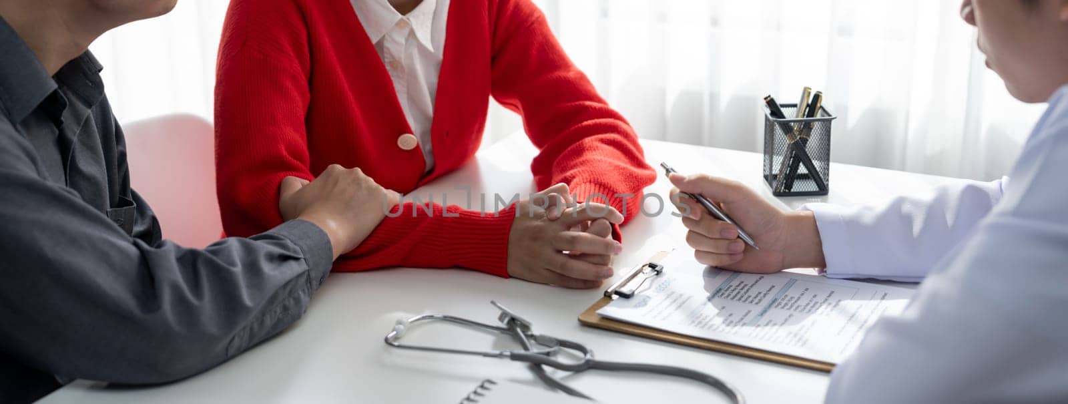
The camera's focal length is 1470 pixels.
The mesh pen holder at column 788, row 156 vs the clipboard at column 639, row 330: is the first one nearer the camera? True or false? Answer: False.
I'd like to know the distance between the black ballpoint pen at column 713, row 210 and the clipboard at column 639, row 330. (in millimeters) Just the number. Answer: 189
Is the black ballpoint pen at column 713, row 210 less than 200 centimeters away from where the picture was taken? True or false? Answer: True.
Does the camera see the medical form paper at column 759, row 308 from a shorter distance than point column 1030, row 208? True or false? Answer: False.
